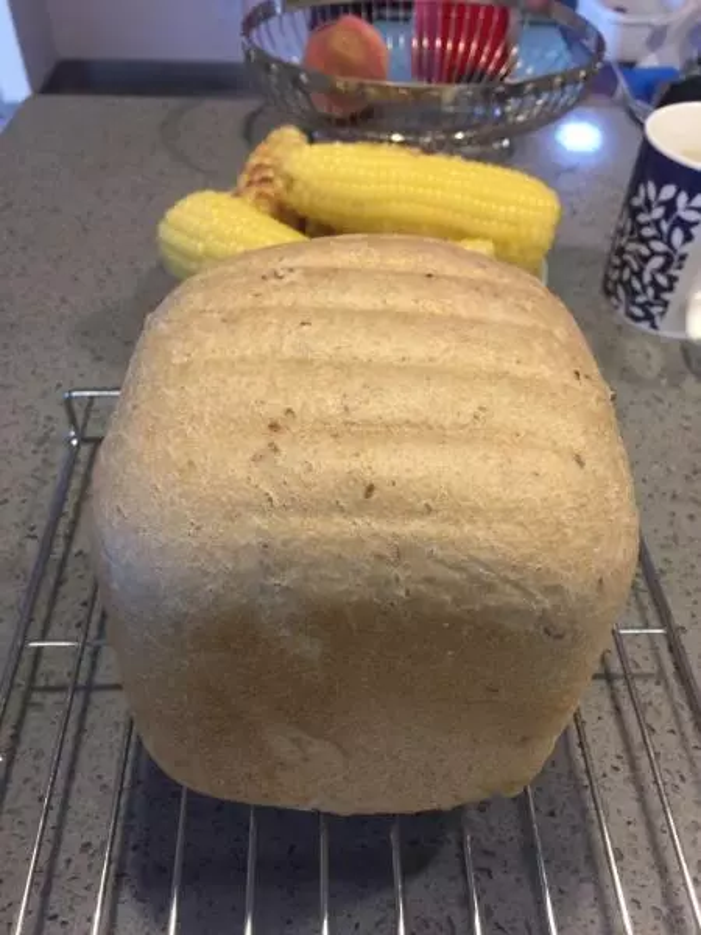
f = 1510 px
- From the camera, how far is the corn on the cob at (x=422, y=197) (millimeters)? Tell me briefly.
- Around 748 mm.
